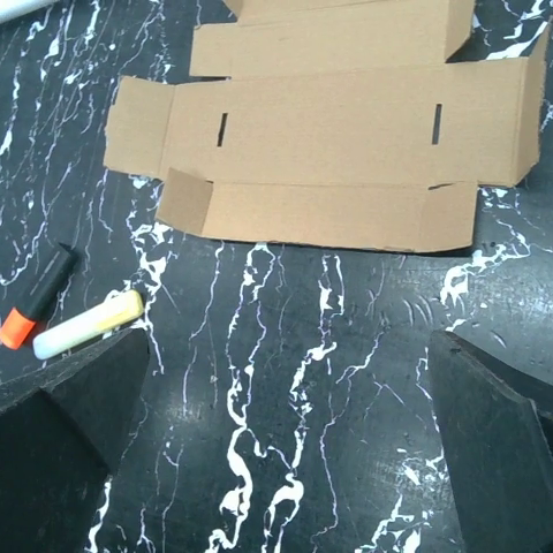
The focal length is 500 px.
Is the cardboard @ [334, 150] rightward of where the gripper currently is? (Y/N)

Y

left shift needed to align gripper with the orange-banded black marker? (Y/N)

Y

Work out how far the orange-banded black marker is from the camera's viewpoint.

Around 17.8 inches

How much reach is still needed along the approach axis to get level with the cardboard @ [334, 150]?

Around 9.2 inches

